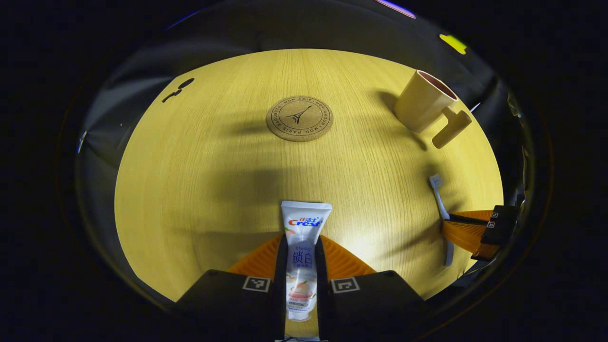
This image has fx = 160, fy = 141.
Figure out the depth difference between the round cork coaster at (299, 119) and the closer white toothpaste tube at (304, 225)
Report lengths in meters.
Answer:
Approximately 0.065 m
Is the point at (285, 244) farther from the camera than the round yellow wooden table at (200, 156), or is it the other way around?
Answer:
The round yellow wooden table at (200, 156)
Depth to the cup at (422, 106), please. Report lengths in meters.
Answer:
Approximately 0.142 m
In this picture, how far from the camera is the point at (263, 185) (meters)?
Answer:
Approximately 0.167 m
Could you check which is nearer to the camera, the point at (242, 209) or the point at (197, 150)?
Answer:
The point at (242, 209)
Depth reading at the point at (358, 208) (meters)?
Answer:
Approximately 0.159 m
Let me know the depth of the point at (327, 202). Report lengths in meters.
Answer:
Approximately 0.160 m
